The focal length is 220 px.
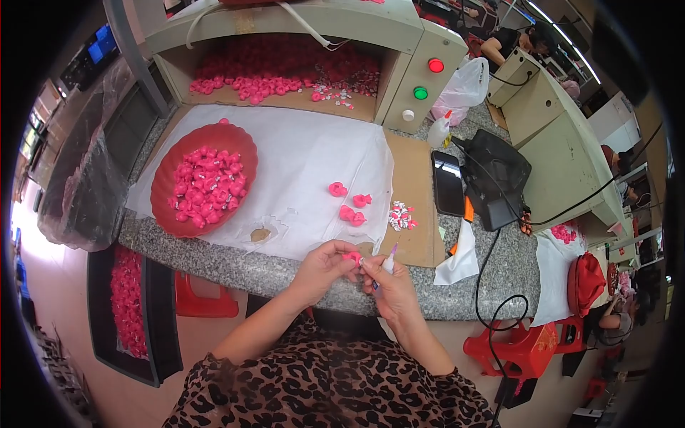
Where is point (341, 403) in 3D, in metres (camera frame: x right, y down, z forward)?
(-0.006, 0.185, 0.184)

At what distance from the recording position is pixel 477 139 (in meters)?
0.479

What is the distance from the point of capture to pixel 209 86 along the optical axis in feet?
1.350

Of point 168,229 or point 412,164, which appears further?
point 412,164

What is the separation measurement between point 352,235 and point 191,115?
0.534 m

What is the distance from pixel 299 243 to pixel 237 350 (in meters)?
0.218

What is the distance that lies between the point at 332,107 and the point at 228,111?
264mm

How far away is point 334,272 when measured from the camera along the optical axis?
328 mm

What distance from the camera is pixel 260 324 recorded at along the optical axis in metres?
0.296

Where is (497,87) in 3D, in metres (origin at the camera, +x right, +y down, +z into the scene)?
(0.583, -0.562, 0.555)

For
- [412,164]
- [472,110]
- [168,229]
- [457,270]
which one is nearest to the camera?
[168,229]

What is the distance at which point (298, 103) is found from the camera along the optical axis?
1.493 feet

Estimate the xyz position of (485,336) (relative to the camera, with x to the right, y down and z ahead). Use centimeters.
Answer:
(80.7, 60.8, 97.4)

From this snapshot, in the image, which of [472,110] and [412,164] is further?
[472,110]

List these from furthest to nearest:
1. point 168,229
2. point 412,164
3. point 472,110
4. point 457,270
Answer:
point 472,110 → point 412,164 → point 457,270 → point 168,229

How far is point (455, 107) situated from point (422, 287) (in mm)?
504

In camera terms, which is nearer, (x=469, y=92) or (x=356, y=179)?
(x=356, y=179)

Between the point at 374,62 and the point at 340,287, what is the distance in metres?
0.608

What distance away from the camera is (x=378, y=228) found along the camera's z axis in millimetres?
398

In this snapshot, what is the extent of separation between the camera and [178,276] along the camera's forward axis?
0.574 meters

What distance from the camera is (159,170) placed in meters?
0.336

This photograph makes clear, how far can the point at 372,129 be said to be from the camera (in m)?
0.455

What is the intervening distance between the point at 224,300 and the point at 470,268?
1063mm
